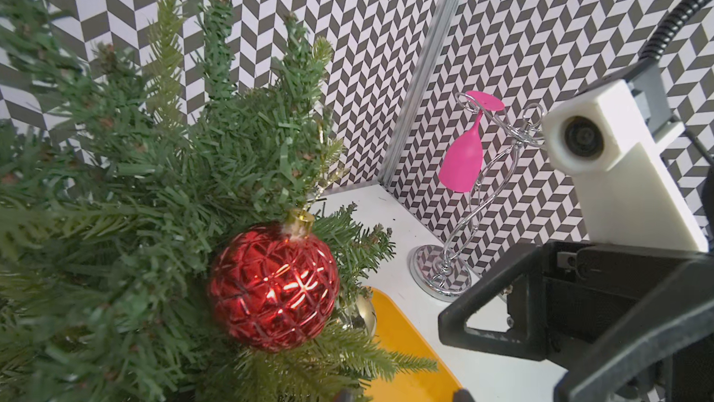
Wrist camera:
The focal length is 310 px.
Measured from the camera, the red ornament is 4.7 in away.
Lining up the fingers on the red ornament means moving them 1.6 in to the left and 0.5 in up.
